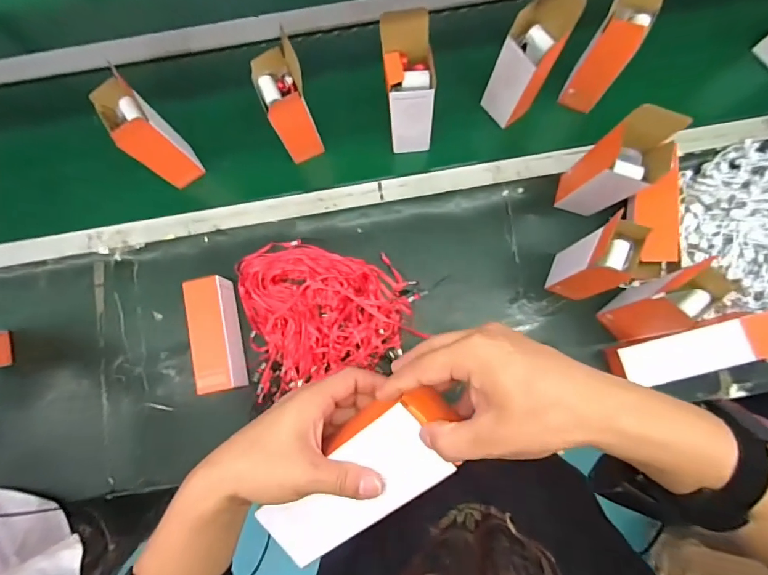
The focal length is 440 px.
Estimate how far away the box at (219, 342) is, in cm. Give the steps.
Endpoints: (206, 276), (223, 391)
Actual size ≈ 18.6 cm
Size in pixels = √((223 − 206)² + (391 − 276)²) = 116 px
Distance from the camera = focal length × actual size / size in pixels = 440 × 18.6 / 116 = 70.6 cm
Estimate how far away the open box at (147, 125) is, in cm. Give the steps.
Endpoints: (97, 87), (191, 184)
Actual size ≈ 20.9 cm
Size in pixels = √((191 − 97)² + (184 − 87)²) = 135 px
Distance from the camera = focal length × actual size / size in pixels = 440 × 20.9 / 135 = 68.1 cm
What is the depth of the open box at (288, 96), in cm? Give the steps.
Endpoints: (266, 50), (311, 158)
Actual size ≈ 18.3 cm
Size in pixels = √((311 − 266)² + (158 − 50)²) = 117 px
Distance from the camera = focal length × actual size / size in pixels = 440 × 18.3 / 117 = 68.8 cm
